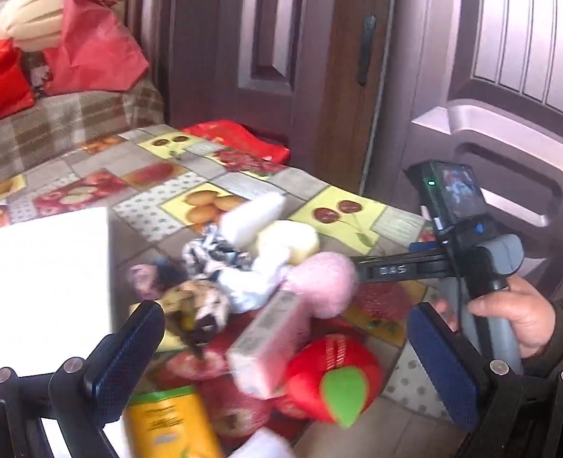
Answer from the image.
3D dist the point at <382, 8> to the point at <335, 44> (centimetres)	12.2
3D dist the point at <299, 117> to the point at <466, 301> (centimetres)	66.2
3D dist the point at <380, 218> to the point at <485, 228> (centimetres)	20.1
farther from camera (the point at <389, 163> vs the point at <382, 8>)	point at <389, 163>
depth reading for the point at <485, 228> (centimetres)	21.5
